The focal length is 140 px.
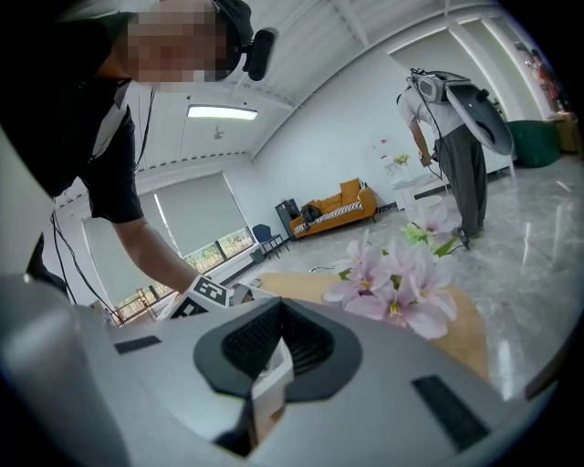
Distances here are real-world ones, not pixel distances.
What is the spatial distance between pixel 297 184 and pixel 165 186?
10.225 ft

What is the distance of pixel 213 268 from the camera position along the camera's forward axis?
277.6 centimetres

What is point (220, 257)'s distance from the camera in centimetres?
301.6

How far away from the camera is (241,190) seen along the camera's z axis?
3548mm

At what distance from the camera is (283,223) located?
3.795 metres

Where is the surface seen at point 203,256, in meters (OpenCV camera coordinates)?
(-1.836, 0.553, 2.783)

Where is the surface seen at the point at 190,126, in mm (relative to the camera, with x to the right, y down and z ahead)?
(-1693, -1867, 1770)

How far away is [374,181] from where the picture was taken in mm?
2235

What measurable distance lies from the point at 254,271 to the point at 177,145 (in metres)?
3.026

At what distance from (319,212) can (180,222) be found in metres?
3.011

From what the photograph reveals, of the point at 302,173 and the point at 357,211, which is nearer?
the point at 357,211

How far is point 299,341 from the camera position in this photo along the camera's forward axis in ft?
0.290

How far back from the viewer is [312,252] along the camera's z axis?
2286mm

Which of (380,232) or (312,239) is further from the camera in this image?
(312,239)

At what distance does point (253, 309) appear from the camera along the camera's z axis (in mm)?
90

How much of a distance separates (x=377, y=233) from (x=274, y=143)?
125.00 inches

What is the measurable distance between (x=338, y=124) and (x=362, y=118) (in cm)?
47.9

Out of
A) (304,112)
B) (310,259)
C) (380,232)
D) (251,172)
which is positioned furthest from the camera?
(251,172)

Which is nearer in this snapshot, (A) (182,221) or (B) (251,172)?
(A) (182,221)

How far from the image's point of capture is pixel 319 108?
2175mm

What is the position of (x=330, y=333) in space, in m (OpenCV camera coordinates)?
(0.029, 0.066, 0.075)

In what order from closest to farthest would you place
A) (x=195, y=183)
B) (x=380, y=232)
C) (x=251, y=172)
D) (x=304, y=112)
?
(x=380, y=232)
(x=304, y=112)
(x=195, y=183)
(x=251, y=172)

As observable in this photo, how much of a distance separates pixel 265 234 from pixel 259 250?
0.466 m
